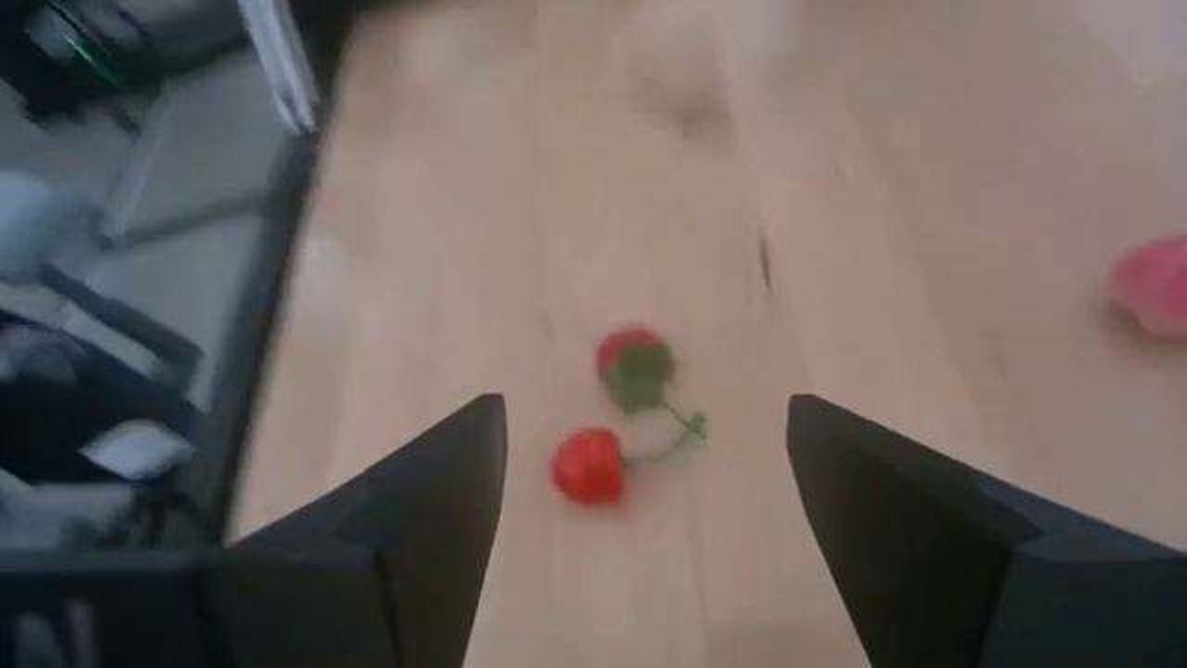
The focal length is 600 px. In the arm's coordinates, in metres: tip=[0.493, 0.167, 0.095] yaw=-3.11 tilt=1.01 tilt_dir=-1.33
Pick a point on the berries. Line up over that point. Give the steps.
Berries: pixel (590, 468)
Where the gripper would land: (728, 568)
Gap right in the image ≈ -0.038 m
Gap up in the image ≈ 0.029 m
Image right, in the arm's axes = (cos(yaw), sin(yaw)) = (cos(-3.11), sin(-3.11)) = (-1.000, -0.032)
Image up, in the arm's axes = (-sin(yaw), cos(yaw)) = (0.032, -1.000)
Move = gap right × image right + gap up × image up = -0.038 × (-1.000, -0.032) + 0.029 × (0.032, -1.000) = (0.039, -0.028) m
New position = tip + move = (0.493, 0.167) + (0.039, -0.028) = (0.532, 0.139) m
Length of the move = √(0.039² + (-0.028)²) = 0.048 m
Already lined up (within 0.02 m)? 0.048 ≥ 0.02, so no
